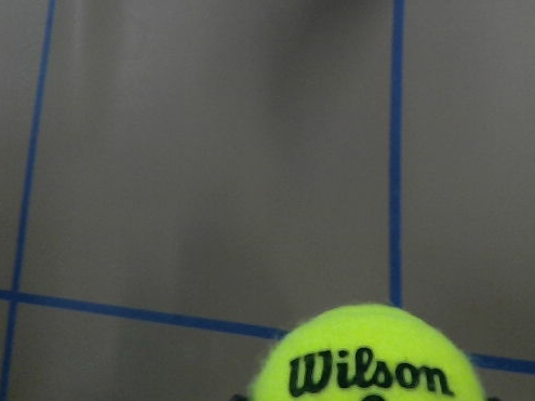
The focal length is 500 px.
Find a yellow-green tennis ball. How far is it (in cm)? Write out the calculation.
Position in the image: (360, 356)
Edges: (269, 356), (465, 356)
Apparent size = 465 - 269 = 196 px
True size ≈ 5.2 cm
Distance from the camera = focal length * true size / apparent size = 500 * 5.2 / 196 = 13.3 cm
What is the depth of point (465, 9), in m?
0.436
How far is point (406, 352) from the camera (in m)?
0.124
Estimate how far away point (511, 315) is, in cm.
38.8
